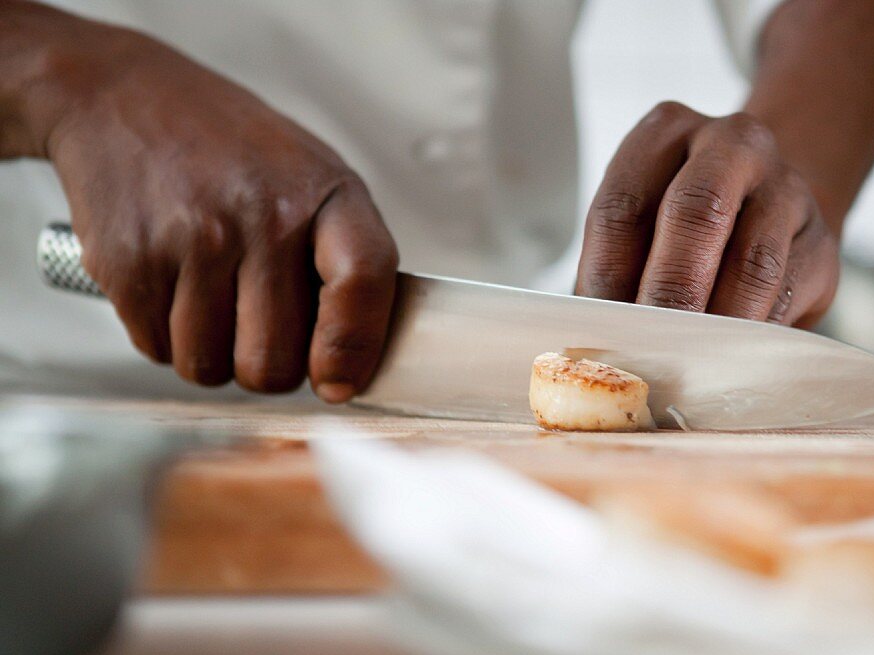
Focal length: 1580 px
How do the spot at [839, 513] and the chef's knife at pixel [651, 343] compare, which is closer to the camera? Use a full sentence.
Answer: Checking the spot at [839, 513] against the chef's knife at pixel [651, 343], the one with less depth is the spot at [839, 513].
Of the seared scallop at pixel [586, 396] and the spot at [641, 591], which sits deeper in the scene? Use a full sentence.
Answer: Between the seared scallop at pixel [586, 396] and the spot at [641, 591], the greater distance from the camera belongs to the seared scallop at pixel [586, 396].
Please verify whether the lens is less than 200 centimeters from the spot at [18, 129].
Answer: Yes
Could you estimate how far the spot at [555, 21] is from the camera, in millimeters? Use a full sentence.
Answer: From where the picture was taken, the spot at [555, 21] is about 844 millimeters away.
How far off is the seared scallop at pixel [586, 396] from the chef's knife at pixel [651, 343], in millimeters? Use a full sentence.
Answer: The distance from the chef's knife at pixel [651, 343] to the seared scallop at pixel [586, 396] is 35 millimeters.
